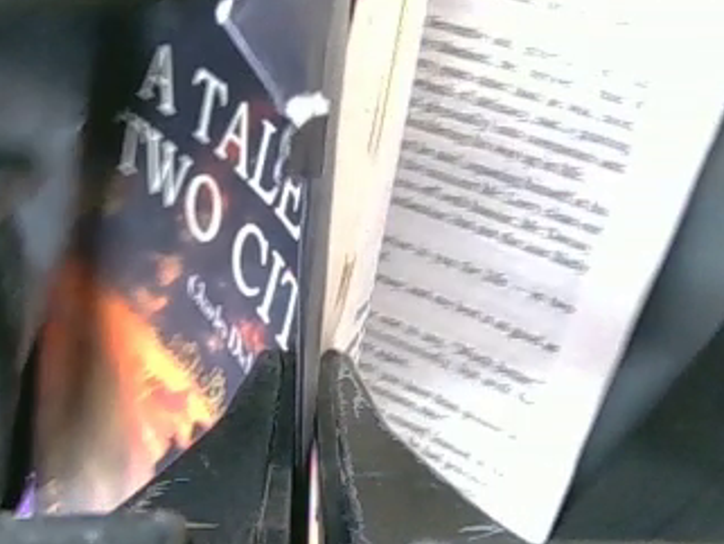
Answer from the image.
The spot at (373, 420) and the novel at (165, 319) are 7.4 centimeters apart.
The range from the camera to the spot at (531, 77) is 20.4 centimeters.
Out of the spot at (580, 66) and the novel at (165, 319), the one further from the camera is the spot at (580, 66).
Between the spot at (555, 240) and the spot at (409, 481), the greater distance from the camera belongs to the spot at (555, 240).
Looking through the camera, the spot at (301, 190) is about 14.5 centimeters away.
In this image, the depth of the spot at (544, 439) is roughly 22.0 centimeters.
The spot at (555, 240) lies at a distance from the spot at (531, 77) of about 3.8 centimeters.
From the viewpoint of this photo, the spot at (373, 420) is 10.9 centimeters away.
